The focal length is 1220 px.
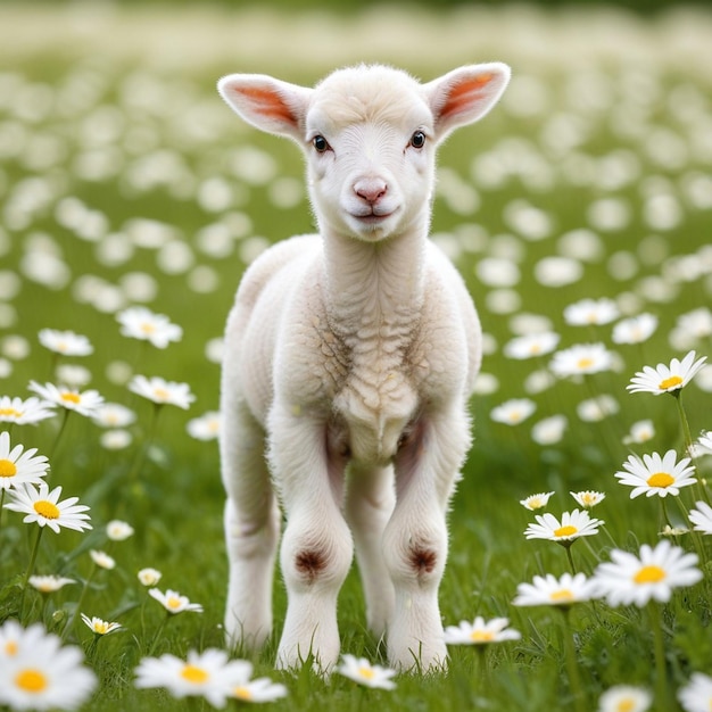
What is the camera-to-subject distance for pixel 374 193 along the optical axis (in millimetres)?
3912

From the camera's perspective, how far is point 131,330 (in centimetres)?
570

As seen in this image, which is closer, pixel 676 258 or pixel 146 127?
pixel 676 258

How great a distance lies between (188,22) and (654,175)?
12088 millimetres

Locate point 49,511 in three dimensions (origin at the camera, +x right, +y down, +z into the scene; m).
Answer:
(-0.97, 0.49, 3.84)

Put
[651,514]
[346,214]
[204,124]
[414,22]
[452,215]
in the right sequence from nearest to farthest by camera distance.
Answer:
[346,214], [651,514], [452,215], [204,124], [414,22]

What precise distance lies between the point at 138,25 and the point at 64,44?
2.94m

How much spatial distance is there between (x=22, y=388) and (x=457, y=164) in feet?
23.6

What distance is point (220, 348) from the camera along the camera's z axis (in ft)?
24.3

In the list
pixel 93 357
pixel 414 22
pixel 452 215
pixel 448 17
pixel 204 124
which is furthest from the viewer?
pixel 448 17

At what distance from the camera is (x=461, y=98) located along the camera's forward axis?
179 inches

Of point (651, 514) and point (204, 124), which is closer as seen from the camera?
point (651, 514)

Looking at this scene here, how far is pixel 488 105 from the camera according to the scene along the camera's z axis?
14.9ft

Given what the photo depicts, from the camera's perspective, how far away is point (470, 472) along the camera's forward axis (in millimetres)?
6648

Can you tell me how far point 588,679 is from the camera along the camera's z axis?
11.5 feet

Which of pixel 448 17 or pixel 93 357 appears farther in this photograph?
pixel 448 17

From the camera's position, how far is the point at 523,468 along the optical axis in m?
6.53

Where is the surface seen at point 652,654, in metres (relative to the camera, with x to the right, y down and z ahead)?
(0.84, 0.85, 3.47)

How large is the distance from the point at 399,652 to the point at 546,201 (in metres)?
8.94

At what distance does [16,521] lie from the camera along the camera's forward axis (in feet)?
17.9

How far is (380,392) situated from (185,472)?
288 cm

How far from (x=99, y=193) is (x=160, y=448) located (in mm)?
6561

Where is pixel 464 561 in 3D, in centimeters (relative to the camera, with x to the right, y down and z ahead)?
(48, 90, 535)
